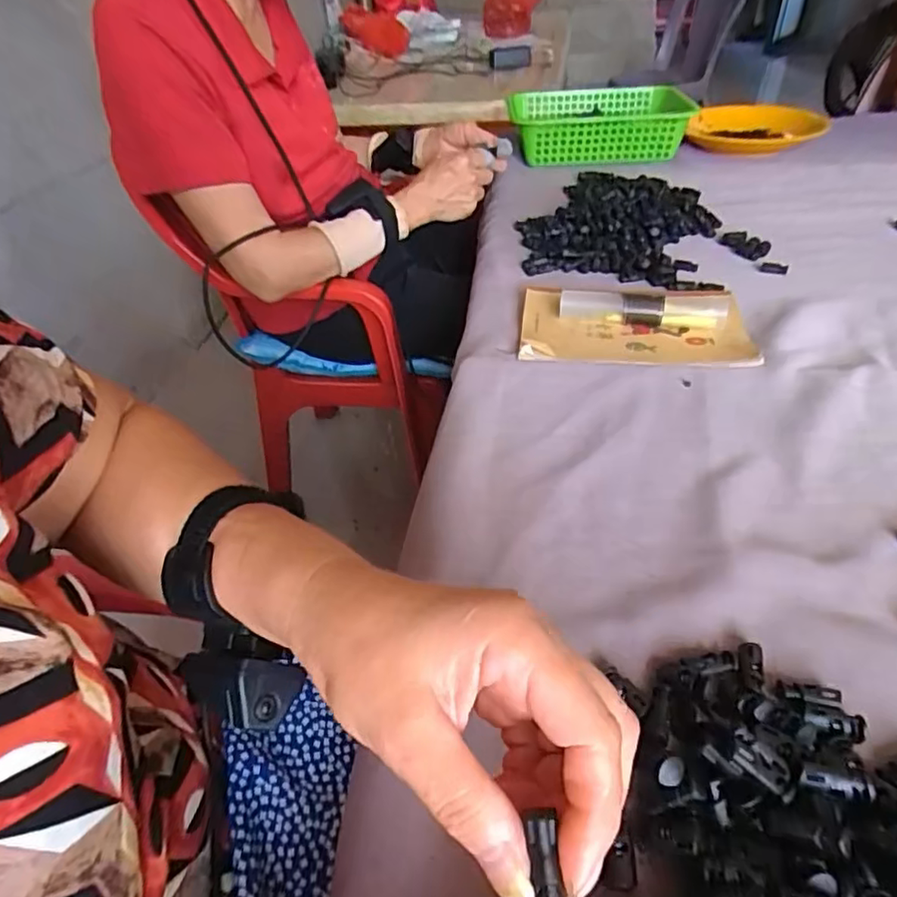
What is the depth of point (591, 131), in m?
0.995
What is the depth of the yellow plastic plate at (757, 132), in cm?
102.7
